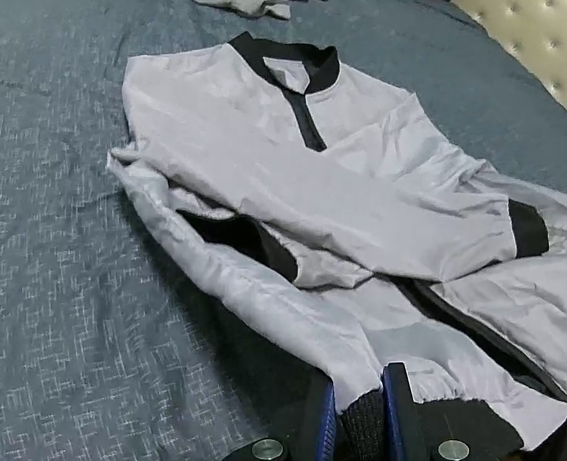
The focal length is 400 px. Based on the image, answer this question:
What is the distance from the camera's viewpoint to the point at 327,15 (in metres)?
0.838

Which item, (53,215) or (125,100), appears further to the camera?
(125,100)

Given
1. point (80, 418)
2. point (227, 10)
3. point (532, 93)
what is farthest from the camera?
point (532, 93)

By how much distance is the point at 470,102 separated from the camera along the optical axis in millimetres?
764

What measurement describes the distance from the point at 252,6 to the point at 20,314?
2.207 feet

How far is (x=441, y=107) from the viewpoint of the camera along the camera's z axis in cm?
70.5

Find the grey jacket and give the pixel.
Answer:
(356, 227)

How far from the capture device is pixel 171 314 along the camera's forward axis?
323mm

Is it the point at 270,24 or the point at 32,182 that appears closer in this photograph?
the point at 32,182

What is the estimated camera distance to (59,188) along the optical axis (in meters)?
0.373

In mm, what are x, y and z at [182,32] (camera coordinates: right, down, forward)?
(-183, -335, 613)

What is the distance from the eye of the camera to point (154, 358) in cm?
29.5

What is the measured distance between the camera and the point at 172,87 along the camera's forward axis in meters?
0.454

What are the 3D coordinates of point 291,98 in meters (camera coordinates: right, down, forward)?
(0.007, -0.190, 0.564)

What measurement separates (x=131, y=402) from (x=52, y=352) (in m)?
0.077

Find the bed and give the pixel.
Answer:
(2, 240)

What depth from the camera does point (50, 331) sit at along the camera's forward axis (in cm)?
28.2

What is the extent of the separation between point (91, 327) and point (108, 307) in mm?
24

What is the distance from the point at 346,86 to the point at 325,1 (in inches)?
17.54
